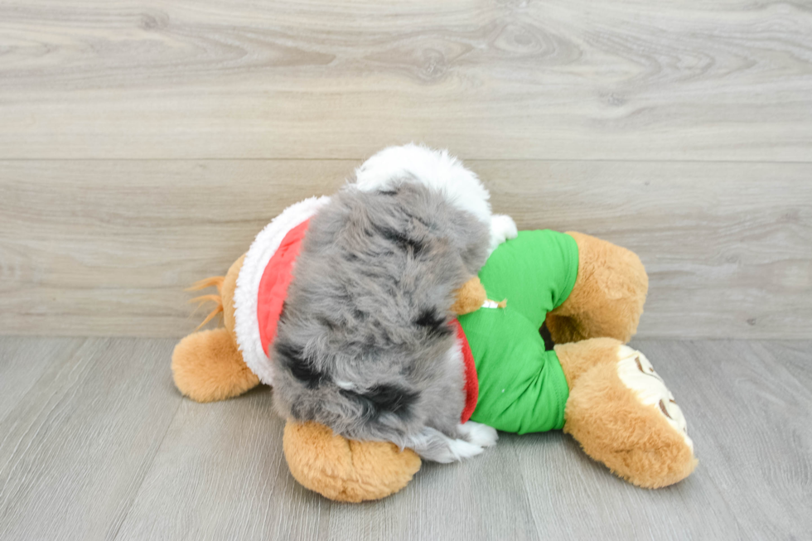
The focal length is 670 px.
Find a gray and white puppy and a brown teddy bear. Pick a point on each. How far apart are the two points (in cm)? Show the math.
Gray and white puppy: pixel (383, 318), depth ≈ 51.8 cm
Brown teddy bear: pixel (524, 397), depth ≈ 59.6 cm
Gap in the image plane ≈ 14.5 cm
Depth gap = 59.6 − 51.8 = 7.8 cm
Straight-line distance = √(gap in the image plane² + depth gap²) = √(14.5² + 7.8²) = 16.5 cm
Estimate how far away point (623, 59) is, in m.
0.66
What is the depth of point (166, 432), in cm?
64.5
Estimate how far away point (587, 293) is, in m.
0.64
